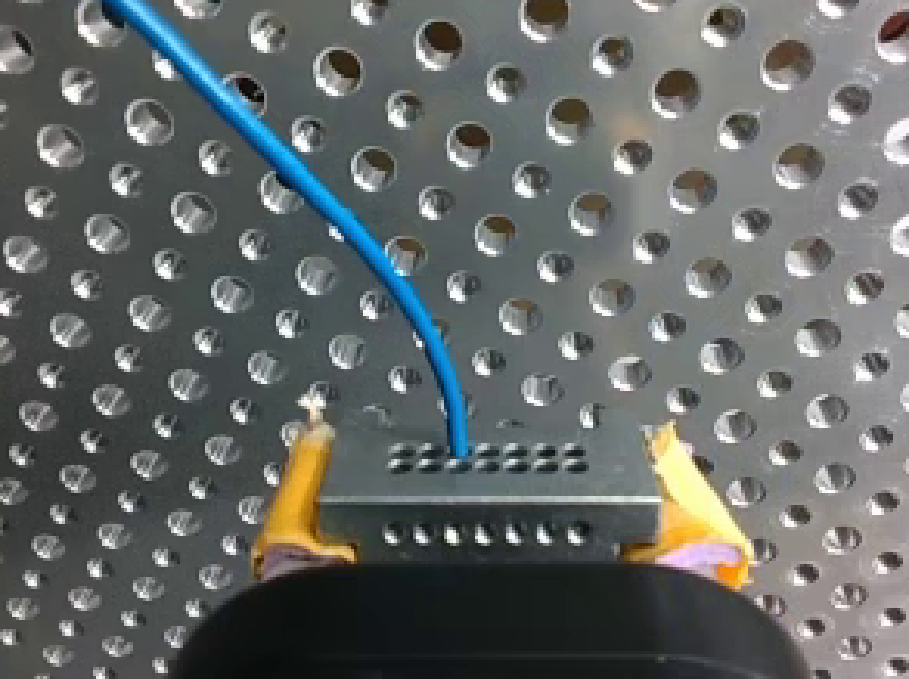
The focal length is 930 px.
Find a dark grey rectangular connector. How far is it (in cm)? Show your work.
Position in the image: (547, 500)
Edges: (321, 492), (656, 492)
Apparent size = 656 - 321 = 335 px
Physical size: about 4.4 cm
Distance = focal length * physical size / apparent size = 930 * 4.4 / 335 = 12.2 cm
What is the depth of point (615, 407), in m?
0.216
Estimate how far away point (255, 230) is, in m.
0.197
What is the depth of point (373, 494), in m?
0.123
